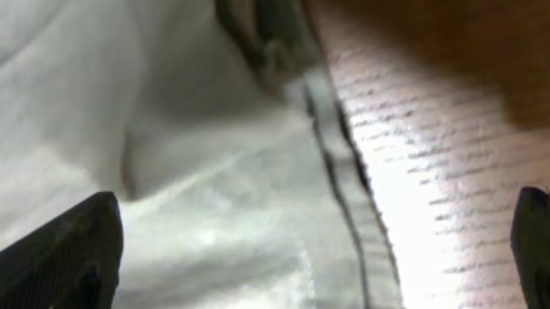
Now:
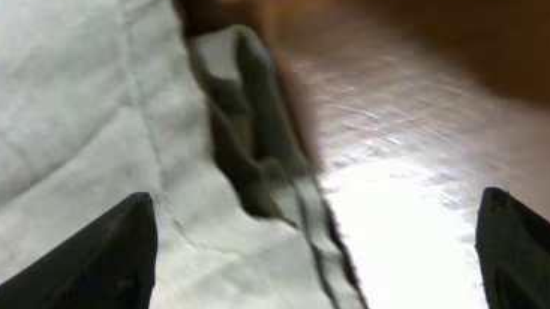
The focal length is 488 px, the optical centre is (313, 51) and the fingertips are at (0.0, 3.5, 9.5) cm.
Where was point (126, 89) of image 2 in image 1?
out of view
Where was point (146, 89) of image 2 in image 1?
out of view
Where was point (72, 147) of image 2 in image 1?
[27, 32]
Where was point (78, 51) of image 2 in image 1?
out of view
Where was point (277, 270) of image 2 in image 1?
[280, 179]
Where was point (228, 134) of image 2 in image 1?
[225, 3]
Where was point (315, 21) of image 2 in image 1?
out of view
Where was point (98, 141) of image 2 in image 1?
[60, 21]
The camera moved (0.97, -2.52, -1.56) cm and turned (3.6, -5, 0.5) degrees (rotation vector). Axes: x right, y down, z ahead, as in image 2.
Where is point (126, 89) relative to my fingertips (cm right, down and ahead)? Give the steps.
Match in image 1: out of view, so can't triangulate
Depth by eye ≈ 13.7 cm
Right of the camera = (x − centre x) × depth / focal length = (126 − 313) × 13.7 / 488 = -5.2 cm
Down from the camera = (y − centre y) × depth / focal length = (89 − 51) × 13.7 / 488 = 1.1 cm
From the fingertips = (right, down, depth) − fingertips = (-5.2, 1.1, 13.7) − (0.0, 3.5, 9.5) = (-5.2, -2.4, 4.2) cm
Would the fingertips close on that exact spot? no
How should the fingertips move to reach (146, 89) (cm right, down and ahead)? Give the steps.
Match in image 1: out of view, so can't triangulate
Depth by eye ≈ 13.3 cm
Right of the camera = (x − centre x) × depth / focal length = (146 − 313) × 13.3 / 488 = -4.6 cm
Down from the camera = (y − centre y) × depth / focal length = (89 − 51) × 13.3 / 488 = 1.0 cm
From the fingertips = (right, down, depth) − fingertips = (-4.6, 1.0, 13.3) − (0.0, 3.5, 9.5) = (-4.6, -2.5, 3.8) cm
Would the fingertips close on that exact spot? no
